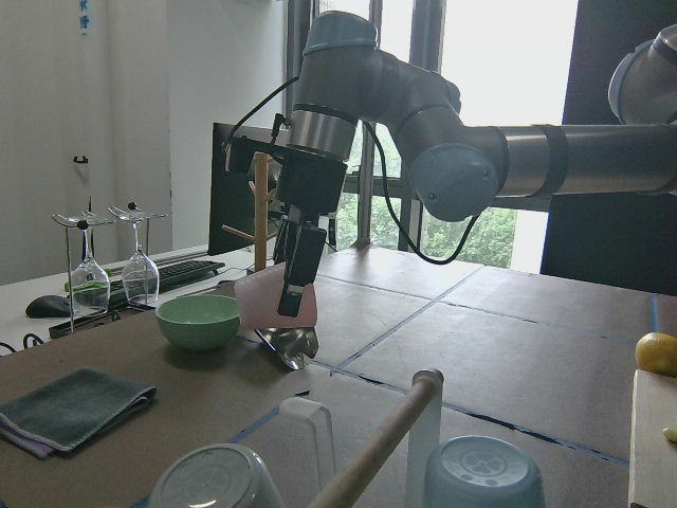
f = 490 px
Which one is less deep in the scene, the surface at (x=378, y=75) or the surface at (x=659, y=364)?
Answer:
surface at (x=378, y=75)
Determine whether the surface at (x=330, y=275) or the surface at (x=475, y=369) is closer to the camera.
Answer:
surface at (x=475, y=369)
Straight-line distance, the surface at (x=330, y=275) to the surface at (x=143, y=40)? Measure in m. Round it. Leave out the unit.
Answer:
1.8
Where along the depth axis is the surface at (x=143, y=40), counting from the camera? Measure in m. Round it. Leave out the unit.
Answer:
2.3
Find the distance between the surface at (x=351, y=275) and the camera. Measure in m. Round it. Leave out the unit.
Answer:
1.2
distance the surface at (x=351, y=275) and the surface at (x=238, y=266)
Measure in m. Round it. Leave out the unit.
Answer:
0.5
